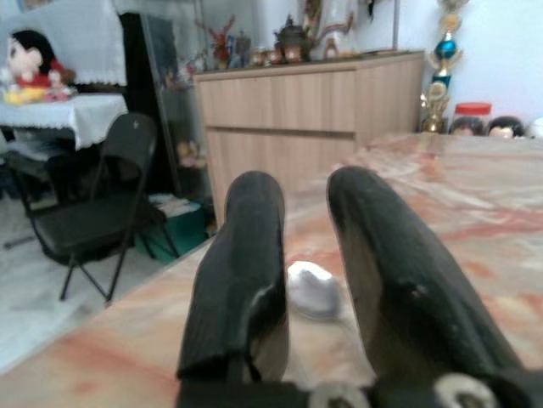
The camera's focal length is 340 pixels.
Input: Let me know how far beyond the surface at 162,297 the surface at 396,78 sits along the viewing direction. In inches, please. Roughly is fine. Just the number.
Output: 28
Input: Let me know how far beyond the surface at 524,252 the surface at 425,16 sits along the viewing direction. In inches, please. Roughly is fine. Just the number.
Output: 33
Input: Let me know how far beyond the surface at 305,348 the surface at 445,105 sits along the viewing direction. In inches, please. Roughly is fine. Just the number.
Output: 36
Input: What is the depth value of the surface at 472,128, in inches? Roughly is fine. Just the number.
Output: 42
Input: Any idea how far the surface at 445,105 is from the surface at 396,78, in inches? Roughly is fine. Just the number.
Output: 10
